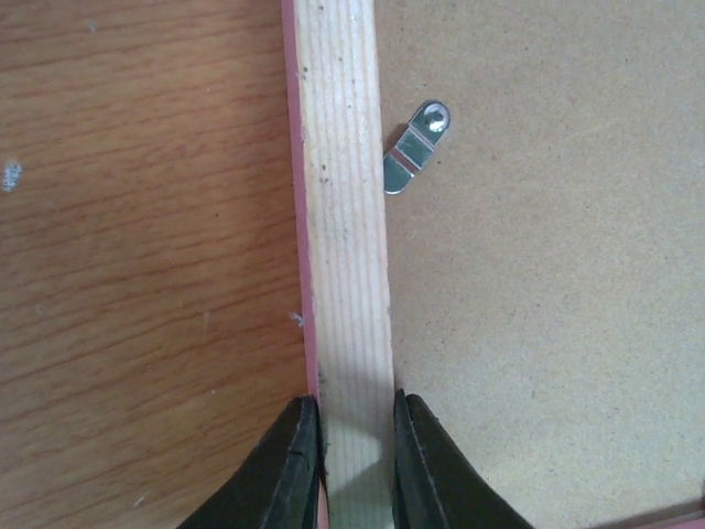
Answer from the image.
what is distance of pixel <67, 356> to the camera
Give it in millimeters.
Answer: 90 mm
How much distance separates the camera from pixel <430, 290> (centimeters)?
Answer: 10.4 cm
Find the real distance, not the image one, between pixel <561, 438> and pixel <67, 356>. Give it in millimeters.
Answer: 124 mm
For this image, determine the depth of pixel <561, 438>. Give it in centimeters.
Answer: 11.7 cm
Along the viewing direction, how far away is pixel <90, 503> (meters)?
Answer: 0.093 m
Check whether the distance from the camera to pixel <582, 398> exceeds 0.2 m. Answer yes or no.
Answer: no
